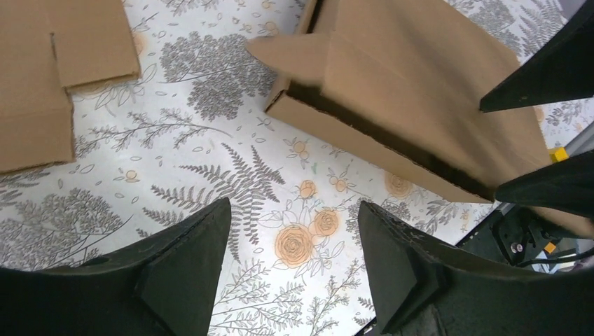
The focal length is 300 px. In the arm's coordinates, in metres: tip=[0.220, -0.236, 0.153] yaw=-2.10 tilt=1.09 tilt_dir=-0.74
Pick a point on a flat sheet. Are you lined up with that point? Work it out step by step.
Flat sheet: pixel (42, 77)
Going straight down, the gripper lands at: (239, 215)
Offset right in the picture ≈ -0.158 m
Offset up in the picture ≈ 0.103 m
Picture right, in the arm's axes = (cos(yaw), sin(yaw)) = (cos(-2.10), sin(-2.10)) = (-0.505, -0.863)
Picture up, in the arm's axes = (-sin(yaw), cos(yaw)) = (0.863, -0.505)
Move = offset right × picture right + offset up × picture up = -0.158 × (-0.505, -0.863) + 0.103 × (0.863, -0.505) = (0.169, 0.084) m
Target = tip + move = (0.220, -0.236) + (0.169, 0.084) = (0.389, -0.152) m
Length of the move = √(0.169² + 0.084²) = 0.189 m
Lined up (within 0.02 m)? 0.189 ≥ 0.02, so no
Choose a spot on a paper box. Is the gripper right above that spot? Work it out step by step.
Paper box: pixel (406, 92)
Going straight down, the gripper lands at: (239, 215)
Offset right in the picture ≈ 0.091 m
Offset up in the picture ≈ 0.084 m
Picture right, in the arm's axes = (cos(yaw), sin(yaw)) = (cos(-2.10), sin(-2.10)) = (-0.505, -0.863)
Picture up, in the arm's axes = (-sin(yaw), cos(yaw)) = (0.863, -0.505)
Move = offset right × picture right + offset up × picture up = 0.091 × (-0.505, -0.863) + 0.084 × (0.863, -0.505) = (0.027, -0.121) m
Target = tip + move = (0.220, -0.236) + (0.027, -0.121) = (0.247, -0.357) m
Length of the move = √(0.027² + (-0.121)²) = 0.124 m
Lined up (within 0.02 m)? 0.124 ≥ 0.02, so no
